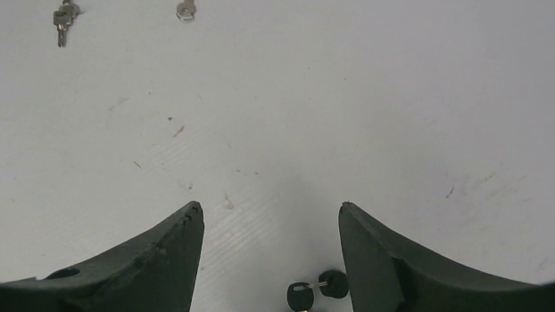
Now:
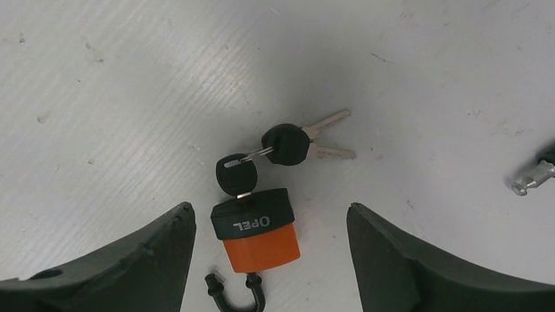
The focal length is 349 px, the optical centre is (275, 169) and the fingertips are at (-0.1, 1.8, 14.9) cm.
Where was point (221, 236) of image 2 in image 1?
out of view
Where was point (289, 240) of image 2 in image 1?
out of view
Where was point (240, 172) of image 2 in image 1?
[303, 295]
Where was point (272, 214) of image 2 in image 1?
out of view
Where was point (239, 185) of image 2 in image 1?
[300, 304]
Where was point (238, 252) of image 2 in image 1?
out of view
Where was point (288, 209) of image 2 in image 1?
out of view
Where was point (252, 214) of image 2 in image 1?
out of view
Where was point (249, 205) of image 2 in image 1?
out of view
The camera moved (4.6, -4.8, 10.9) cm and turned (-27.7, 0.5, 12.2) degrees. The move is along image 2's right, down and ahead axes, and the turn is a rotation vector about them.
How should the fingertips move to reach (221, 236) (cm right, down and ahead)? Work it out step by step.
Same point in image 1: out of view, so can't triangulate
Estimated depth ≈ 19.6 cm
Right of the camera = (x - centre x) × depth / focal length = (221 - 275) × 19.6 / 349 = -3.0 cm
Down from the camera = (y - centre y) × depth / focal length = (236 - 169) × 19.6 / 349 = 3.8 cm
From the fingertips = (right, down, depth) - fingertips = (-3.0, 3.8, 19.6) - (-0.1, 1.8, 14.9) = (-2.9, 2.0, 4.7) cm
Between the fingers? no
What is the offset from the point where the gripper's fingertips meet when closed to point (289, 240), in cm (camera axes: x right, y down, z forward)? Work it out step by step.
Same point in image 1: out of view, so can't triangulate
Estimated depth ≈ 20.0 cm
Right of the camera = (x - centre x) × depth / focal length = (289 - 275) × 20.0 / 349 = 0.8 cm
Down from the camera = (y - centre y) × depth / focal length = (240 - 169) × 20.0 / 349 = 4.1 cm
From the fingertips = (right, down, depth) - fingertips = (0.8, 4.1, 20.0) - (-0.1, 1.8, 14.9) = (0.9, 2.3, 5.1) cm
Between the fingers? no
